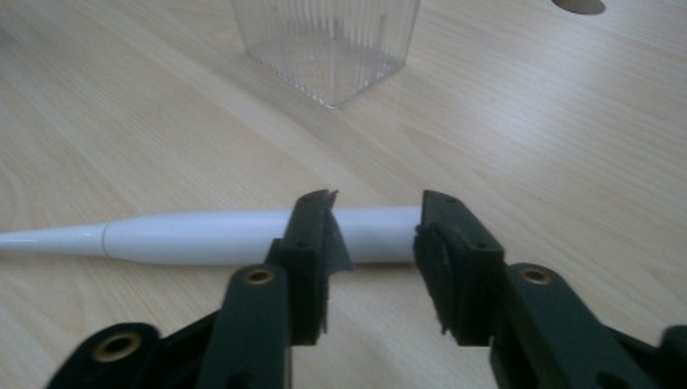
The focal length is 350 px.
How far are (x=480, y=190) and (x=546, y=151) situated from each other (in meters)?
0.057

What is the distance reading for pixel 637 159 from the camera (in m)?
0.214

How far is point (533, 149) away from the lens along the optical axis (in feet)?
0.712

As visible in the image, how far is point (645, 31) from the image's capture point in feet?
0.988

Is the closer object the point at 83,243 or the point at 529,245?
the point at 83,243

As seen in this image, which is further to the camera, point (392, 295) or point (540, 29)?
point (540, 29)

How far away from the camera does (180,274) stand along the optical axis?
0.166 metres

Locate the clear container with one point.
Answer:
[328, 41]

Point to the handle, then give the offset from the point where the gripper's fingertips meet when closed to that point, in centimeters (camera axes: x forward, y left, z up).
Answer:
[209,237], offset (4.4, 6.8, -1.3)

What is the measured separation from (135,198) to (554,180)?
0.777 ft

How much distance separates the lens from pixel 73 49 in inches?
10.67

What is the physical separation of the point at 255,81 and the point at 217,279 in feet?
0.483

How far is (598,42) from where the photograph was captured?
0.290 m

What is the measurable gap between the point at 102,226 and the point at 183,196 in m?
0.042

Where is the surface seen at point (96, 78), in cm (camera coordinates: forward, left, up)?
(25.1, 17.7, 8.3)

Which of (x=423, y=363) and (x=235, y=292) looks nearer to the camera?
(x=235, y=292)

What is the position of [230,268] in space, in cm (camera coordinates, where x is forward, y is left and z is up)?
(16.9, 5.4, -3.5)

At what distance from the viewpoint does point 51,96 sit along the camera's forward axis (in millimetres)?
239

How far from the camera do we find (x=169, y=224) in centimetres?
15.7
